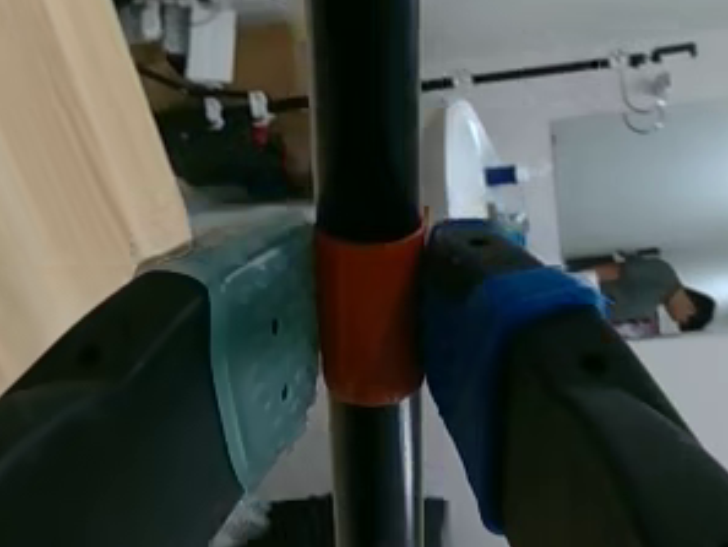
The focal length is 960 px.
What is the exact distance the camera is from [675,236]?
2.484 metres

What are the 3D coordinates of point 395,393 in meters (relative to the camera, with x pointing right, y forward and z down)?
(0.004, 0.124, 0.015)

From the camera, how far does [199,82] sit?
2.185 m

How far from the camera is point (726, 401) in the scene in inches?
93.29

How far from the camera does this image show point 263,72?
233.1 centimetres

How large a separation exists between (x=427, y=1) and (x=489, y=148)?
0.439 metres

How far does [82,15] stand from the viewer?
57.5 cm

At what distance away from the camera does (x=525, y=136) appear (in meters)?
2.567

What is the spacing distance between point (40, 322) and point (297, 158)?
199.1 centimetres

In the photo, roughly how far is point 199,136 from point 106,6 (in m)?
1.386

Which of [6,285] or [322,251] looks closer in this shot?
[322,251]

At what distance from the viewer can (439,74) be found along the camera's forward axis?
263.4 cm

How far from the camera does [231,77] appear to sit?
88.19 inches

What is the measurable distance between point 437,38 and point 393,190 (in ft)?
8.094

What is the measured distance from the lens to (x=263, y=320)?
10.9 cm

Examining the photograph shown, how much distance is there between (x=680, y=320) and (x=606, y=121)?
0.567m

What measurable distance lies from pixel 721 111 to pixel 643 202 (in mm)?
321

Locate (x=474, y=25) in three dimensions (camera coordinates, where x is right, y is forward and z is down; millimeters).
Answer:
(285, 2437, -639)

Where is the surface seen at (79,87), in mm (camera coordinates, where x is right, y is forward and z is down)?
(-162, 564, -108)
